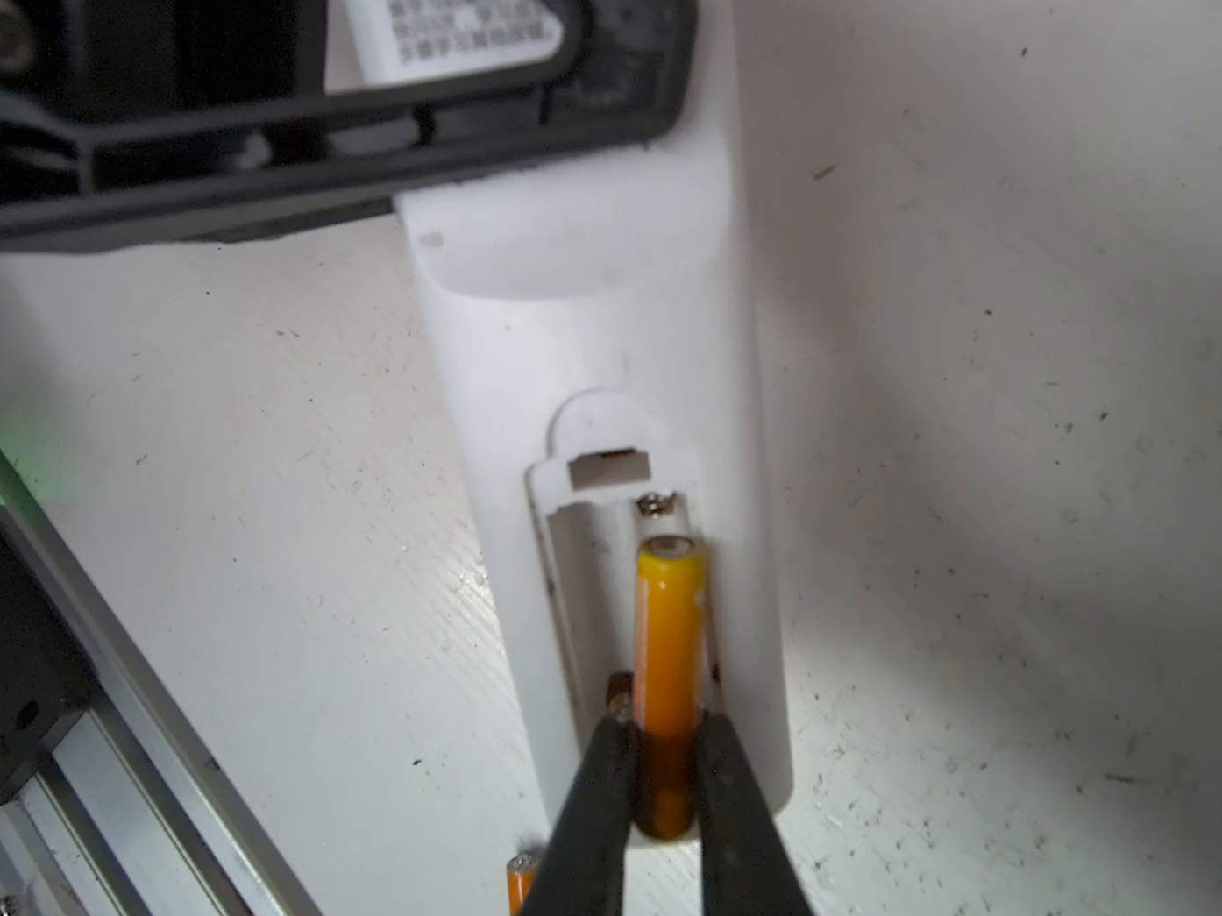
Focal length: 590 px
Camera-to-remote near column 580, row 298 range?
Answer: 3.2 in
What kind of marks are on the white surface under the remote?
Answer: Small dark specks and scuffs
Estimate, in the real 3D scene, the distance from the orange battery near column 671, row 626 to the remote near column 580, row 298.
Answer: 1.8 in
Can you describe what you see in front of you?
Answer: My gripper is holding an orange battery over the open battery compartment of a white remote, which is held by a black clamp-like part on a speckled white surface, with part of another orange battery at the bottom.
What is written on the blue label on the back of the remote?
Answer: The label is white, not blue; its blurry text looks Chinese.
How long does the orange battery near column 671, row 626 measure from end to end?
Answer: 1.7 in
